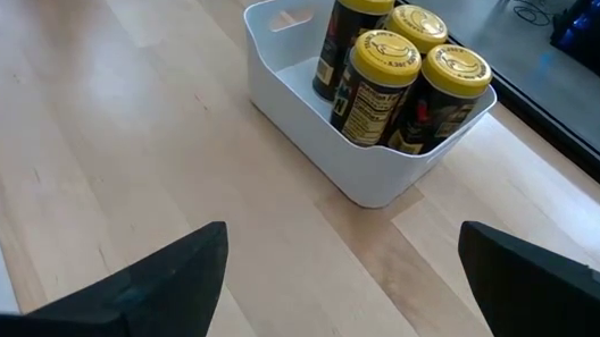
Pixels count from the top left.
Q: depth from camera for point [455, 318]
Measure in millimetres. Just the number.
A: 263
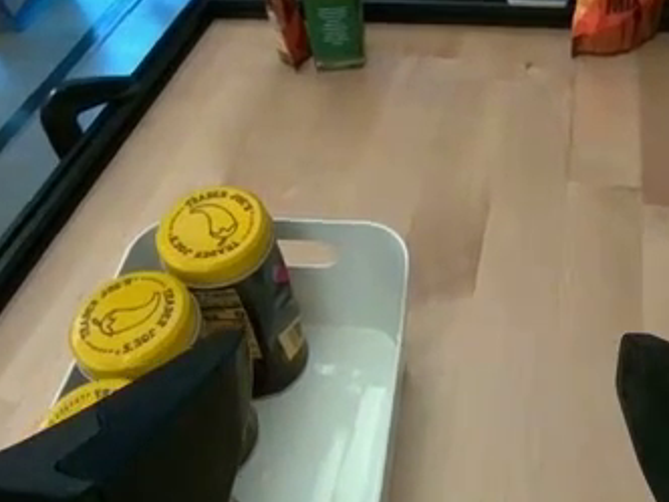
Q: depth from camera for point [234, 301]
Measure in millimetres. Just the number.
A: 286
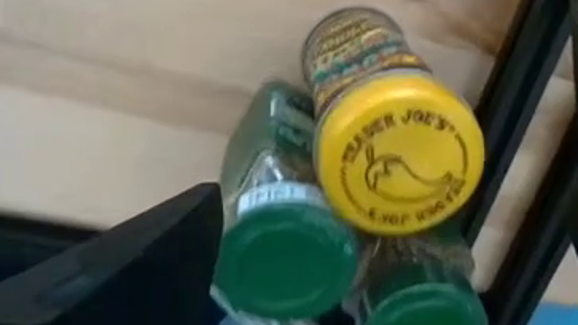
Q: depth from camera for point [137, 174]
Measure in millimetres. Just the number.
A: 270
